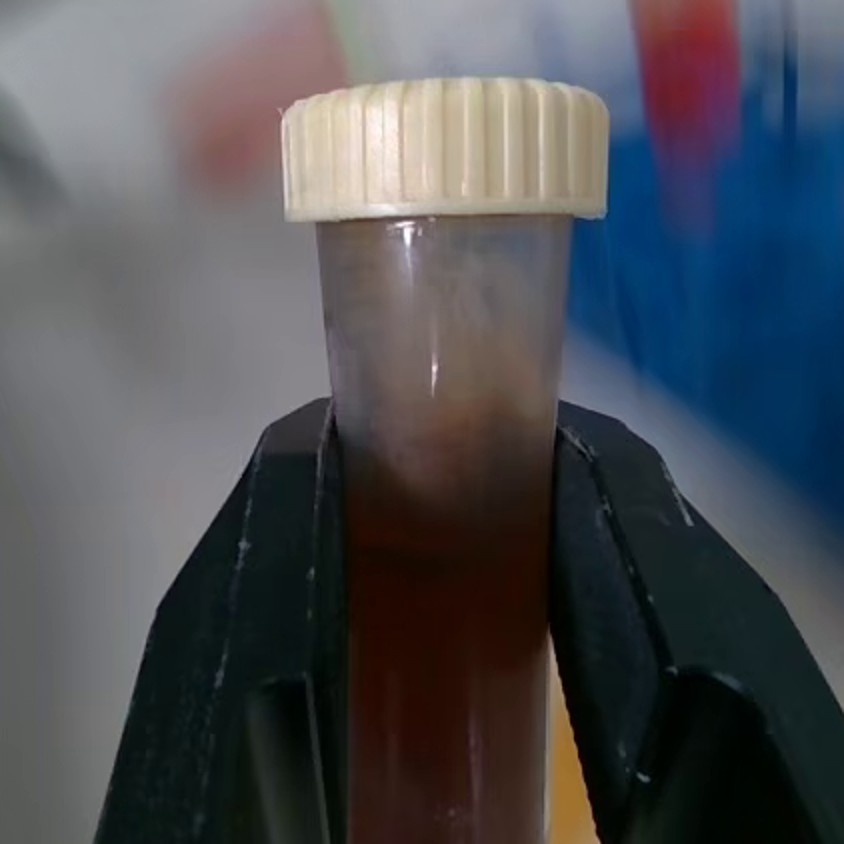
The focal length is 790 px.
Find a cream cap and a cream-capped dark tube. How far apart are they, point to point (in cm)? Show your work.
Cream cap: pixel (431, 147), depth ≈ 7.0 cm
Cream-capped dark tube: pixel (457, 183), depth ≈ 7.1 cm
Gap across the image ≈ 0.4 cm
Depth gap = 7.1 − 7.0 = 0.1 cm
Distance = √(gap across the image² + depth gap²) = √(0.4² + 0.1²) = 0.4 cm
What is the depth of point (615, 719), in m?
0.062
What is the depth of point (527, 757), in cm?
8.7
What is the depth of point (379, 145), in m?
0.071
